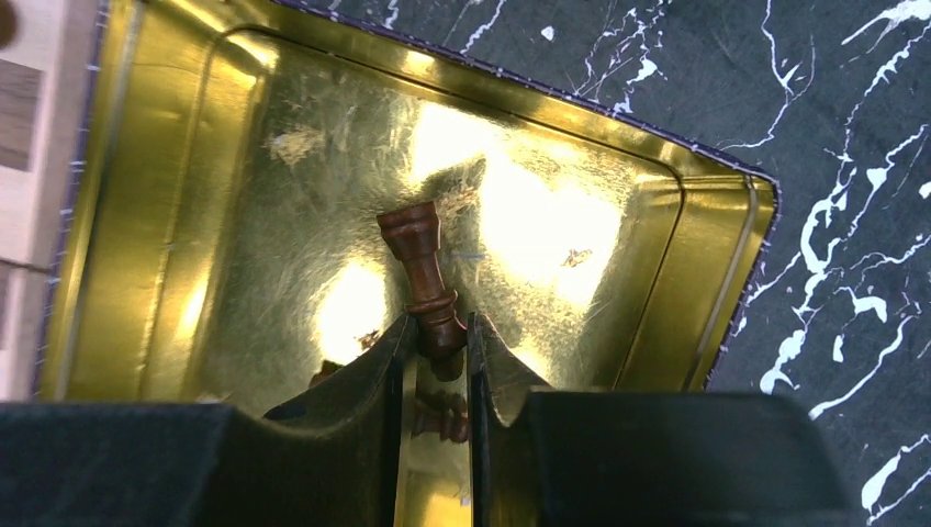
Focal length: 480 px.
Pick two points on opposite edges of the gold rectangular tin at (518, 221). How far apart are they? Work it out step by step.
Real size ≈ 17.3 cm
Endpoints: (79, 195), (762, 236)
Size in the image = √((762 - 79)² + (236 - 195)²) = 684 px
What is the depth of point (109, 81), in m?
0.111
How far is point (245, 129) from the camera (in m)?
0.157
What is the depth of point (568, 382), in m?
0.179
